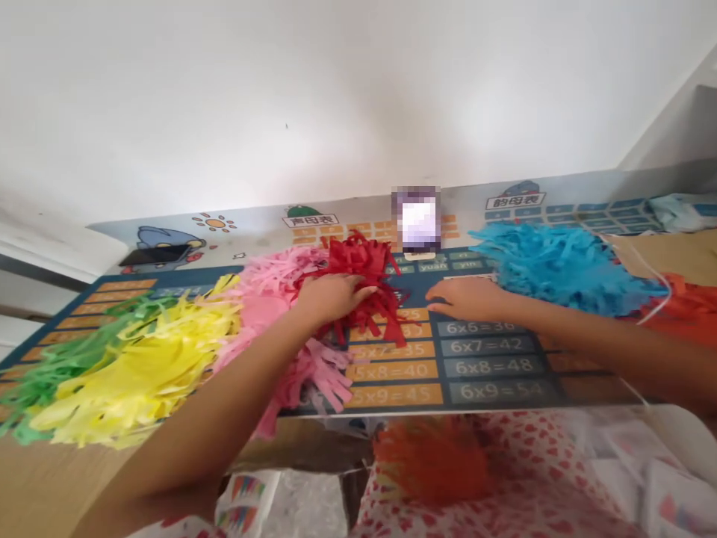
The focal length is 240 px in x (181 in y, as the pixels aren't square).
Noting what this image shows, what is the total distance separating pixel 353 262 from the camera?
0.497 metres

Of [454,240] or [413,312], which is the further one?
[454,240]

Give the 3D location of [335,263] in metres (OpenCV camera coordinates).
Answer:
(-0.044, -0.016, 0.508)

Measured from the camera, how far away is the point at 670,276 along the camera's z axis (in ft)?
0.901

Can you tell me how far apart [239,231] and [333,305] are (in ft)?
1.520

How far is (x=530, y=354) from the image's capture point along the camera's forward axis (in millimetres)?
315

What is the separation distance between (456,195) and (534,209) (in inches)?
8.16

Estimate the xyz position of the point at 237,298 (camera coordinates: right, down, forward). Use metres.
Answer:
(-0.217, 0.073, 0.479)

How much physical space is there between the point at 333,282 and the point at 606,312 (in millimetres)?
406

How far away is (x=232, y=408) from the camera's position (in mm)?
256

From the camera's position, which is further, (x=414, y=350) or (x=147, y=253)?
(x=147, y=253)

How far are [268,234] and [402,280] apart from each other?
41.2 centimetres

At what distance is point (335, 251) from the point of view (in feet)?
1.711

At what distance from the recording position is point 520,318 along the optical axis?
0.255 metres

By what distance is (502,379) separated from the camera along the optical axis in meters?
0.303

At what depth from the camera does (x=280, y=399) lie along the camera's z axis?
0.355 meters

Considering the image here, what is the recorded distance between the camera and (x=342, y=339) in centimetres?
40.9

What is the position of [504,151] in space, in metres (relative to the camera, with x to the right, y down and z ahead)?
(0.271, -0.293, 0.399)

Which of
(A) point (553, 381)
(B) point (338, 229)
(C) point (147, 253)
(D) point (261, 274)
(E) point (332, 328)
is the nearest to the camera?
(A) point (553, 381)

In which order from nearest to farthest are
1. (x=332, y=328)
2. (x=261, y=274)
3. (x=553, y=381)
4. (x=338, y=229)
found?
1. (x=553, y=381)
2. (x=332, y=328)
3. (x=261, y=274)
4. (x=338, y=229)

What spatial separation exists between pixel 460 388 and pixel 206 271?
24.77 inches

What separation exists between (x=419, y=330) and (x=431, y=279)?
0.137m

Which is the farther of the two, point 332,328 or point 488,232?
point 488,232
